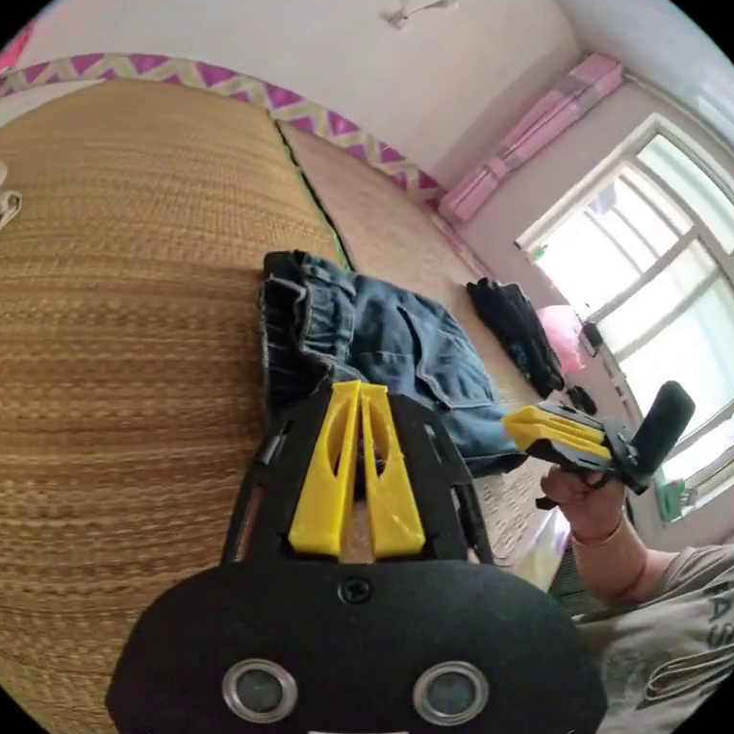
> Need the farther of the spot at pixel (382, 200) and the spot at pixel (207, 381) from the camera.
Options: the spot at pixel (207, 381) | the spot at pixel (382, 200)
the spot at pixel (382, 200)
> Estimate the distance that separates the spot at pixel (411, 199) and the spot at pixel (511, 240).
Options: 82 centimeters | 175 centimeters
82 centimeters
> Which is closer to the camera if you compare the spot at pixel (139, 451) and the spot at pixel (411, 199)?
Options: the spot at pixel (139, 451) | the spot at pixel (411, 199)
the spot at pixel (139, 451)
> quick check: the spot at pixel (160, 316) or the spot at pixel (511, 240) closer to cam?
Options: the spot at pixel (511, 240) | the spot at pixel (160, 316)
the spot at pixel (160, 316)
> How much distance separates the camera from the spot at pixel (535, 221)?
Options: 162 centimeters | 352 centimeters
162 centimeters
> What's the spatial distance between the spot at pixel (382, 200) and the spot at pixel (160, 316)?
Options: 212 centimeters | 107 centimeters
107 centimeters
